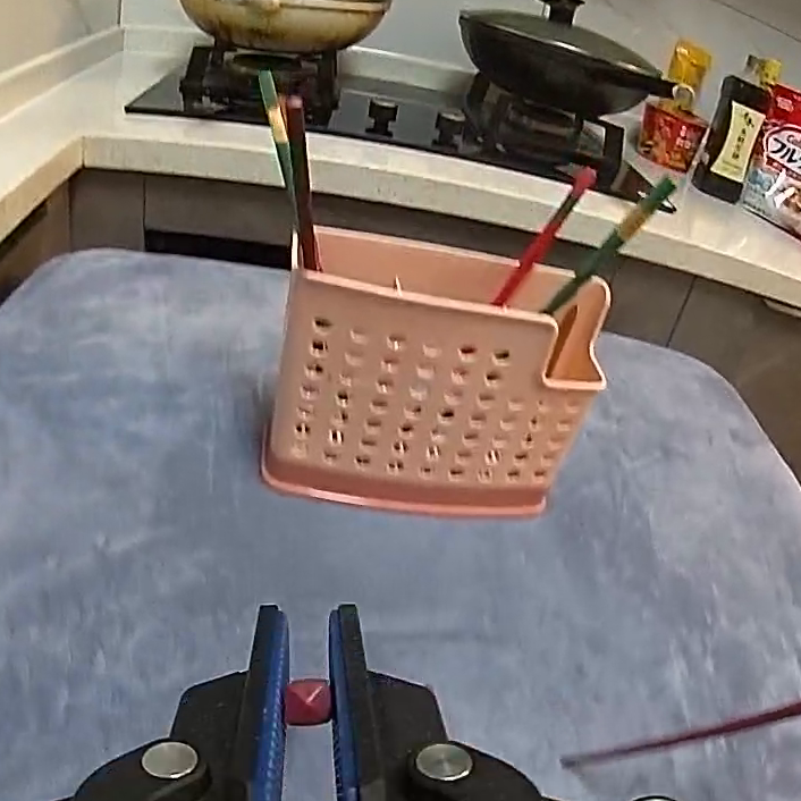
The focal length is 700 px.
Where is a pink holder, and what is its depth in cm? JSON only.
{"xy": [415, 395], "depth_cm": 37.1}
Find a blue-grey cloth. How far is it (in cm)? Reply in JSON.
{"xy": [68, 548], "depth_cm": 36.1}
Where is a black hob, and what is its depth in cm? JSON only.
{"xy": [490, 128], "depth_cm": 95.4}
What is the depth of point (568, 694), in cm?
33.8
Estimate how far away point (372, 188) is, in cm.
76.2
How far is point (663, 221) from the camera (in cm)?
80.3
